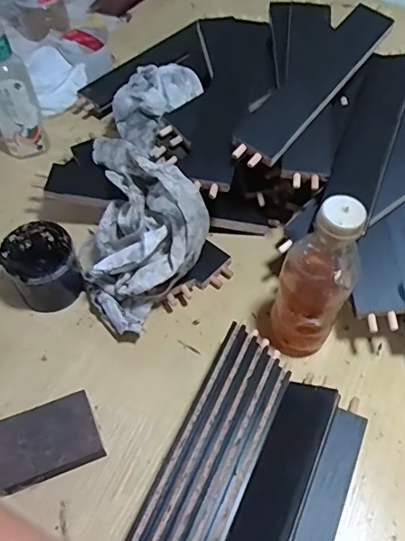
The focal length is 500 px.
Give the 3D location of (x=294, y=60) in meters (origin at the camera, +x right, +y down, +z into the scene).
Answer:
(0.118, -0.267, 0.660)

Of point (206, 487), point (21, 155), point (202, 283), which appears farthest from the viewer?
point (21, 155)

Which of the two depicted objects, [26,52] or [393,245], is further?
[26,52]

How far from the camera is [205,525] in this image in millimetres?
420

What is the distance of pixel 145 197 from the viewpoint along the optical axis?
1.980 feet

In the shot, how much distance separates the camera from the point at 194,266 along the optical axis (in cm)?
58.5

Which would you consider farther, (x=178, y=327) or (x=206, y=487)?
(x=178, y=327)

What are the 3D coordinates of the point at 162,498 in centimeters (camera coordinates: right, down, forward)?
(-3.5, 19.9, 42.9)

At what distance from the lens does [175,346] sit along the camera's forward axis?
57.5 centimetres

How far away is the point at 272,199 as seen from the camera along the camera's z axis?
0.653m

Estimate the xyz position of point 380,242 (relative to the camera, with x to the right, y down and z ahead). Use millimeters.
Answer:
(196, -31, 555)

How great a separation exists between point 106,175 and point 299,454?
40.7 centimetres

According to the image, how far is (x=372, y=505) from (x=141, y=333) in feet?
0.983

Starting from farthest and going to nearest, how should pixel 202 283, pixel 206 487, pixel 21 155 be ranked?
1. pixel 21 155
2. pixel 202 283
3. pixel 206 487

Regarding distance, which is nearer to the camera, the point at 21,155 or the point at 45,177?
the point at 45,177

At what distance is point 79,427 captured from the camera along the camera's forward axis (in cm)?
49.5

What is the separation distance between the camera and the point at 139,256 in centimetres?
54.9

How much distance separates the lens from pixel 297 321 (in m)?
0.522

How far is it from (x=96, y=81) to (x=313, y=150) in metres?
0.378

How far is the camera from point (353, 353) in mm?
571

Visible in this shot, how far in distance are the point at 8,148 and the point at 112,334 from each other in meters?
0.325

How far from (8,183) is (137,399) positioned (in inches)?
14.04

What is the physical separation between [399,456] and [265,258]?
27.9cm
